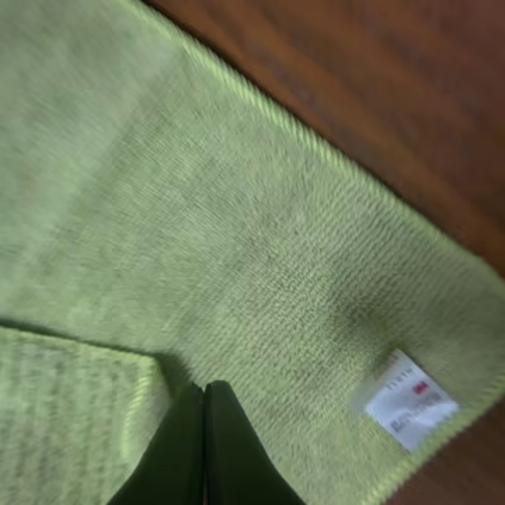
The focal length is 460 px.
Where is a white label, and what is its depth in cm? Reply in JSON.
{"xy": [408, 406], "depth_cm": 14.0}
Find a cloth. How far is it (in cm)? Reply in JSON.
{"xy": [82, 202], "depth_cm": 16.7}
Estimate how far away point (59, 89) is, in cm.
16.8
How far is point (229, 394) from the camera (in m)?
0.087
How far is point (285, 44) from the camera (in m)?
0.147
